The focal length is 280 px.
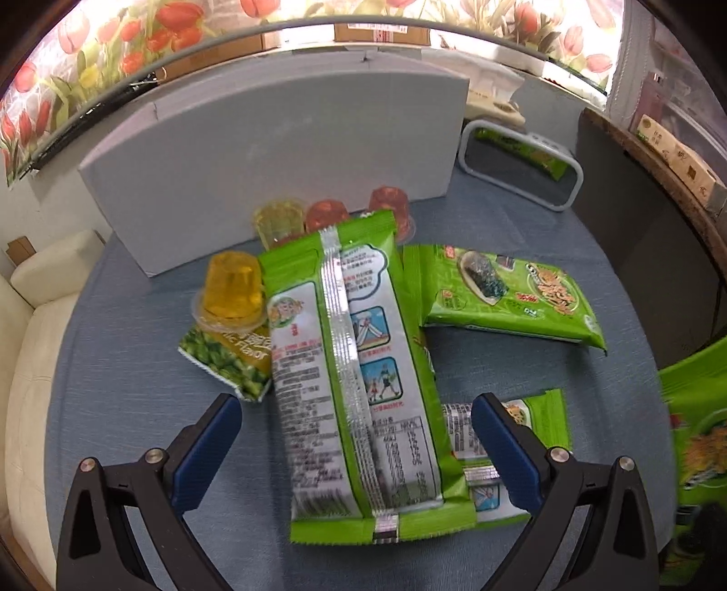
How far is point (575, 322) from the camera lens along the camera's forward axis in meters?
0.14

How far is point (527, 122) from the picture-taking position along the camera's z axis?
0.39m

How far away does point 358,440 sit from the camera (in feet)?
0.33

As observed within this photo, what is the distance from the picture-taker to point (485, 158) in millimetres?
241

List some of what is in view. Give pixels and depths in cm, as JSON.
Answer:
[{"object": "bench", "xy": [136, 409], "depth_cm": 13.3}]

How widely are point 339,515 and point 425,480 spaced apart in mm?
39

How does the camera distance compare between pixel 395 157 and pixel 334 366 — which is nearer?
pixel 334 366

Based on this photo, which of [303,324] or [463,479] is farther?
[303,324]

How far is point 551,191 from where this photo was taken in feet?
0.74

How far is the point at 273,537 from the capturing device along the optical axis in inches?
4.04

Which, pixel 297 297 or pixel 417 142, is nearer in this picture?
pixel 297 297

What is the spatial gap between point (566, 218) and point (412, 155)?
0.20m

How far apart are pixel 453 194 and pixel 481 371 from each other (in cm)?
17.8

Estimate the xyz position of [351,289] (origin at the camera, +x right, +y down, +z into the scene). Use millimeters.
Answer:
(-3, -11, 122)

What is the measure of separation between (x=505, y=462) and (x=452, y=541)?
6.9 centimetres

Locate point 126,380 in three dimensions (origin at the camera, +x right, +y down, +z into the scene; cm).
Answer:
(-16.5, 4.7, 14.3)

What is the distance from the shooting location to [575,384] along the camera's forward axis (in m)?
0.14

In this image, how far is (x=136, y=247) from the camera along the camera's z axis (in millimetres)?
162
